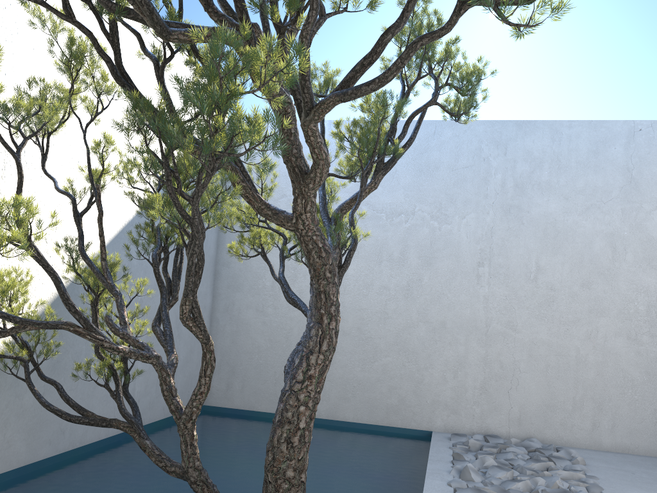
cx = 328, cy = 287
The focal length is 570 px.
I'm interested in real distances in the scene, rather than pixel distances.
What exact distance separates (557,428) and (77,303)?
150 inches

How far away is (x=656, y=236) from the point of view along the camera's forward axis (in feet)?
15.3

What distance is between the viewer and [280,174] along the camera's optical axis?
17.6 ft

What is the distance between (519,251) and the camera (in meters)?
4.87

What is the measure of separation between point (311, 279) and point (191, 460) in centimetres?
86

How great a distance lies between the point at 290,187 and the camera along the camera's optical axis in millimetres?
5340

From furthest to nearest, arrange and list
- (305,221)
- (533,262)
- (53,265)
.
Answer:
1. (533,262)
2. (53,265)
3. (305,221)

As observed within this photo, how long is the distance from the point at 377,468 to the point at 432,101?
2371 mm

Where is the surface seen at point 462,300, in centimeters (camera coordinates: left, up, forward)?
(-117, -11, 495)

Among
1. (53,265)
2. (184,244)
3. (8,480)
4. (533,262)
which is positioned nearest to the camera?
(184,244)

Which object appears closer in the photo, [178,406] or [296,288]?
[178,406]

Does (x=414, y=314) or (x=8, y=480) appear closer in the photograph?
(x=8, y=480)

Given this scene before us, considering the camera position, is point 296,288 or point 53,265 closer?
point 53,265

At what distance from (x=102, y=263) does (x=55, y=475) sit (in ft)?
4.79

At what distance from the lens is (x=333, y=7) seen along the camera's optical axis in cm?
160

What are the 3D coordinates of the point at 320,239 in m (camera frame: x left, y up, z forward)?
(0.03, 0.20, 2.28)

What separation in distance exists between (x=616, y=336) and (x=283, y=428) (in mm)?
3617

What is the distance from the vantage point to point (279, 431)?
2106 mm

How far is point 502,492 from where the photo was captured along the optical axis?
321cm

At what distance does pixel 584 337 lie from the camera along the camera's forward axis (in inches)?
186

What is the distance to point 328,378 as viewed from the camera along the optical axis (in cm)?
516

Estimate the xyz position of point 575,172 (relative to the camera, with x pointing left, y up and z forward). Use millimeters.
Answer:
(-2101, 979, 4820)

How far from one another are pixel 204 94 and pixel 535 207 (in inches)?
157
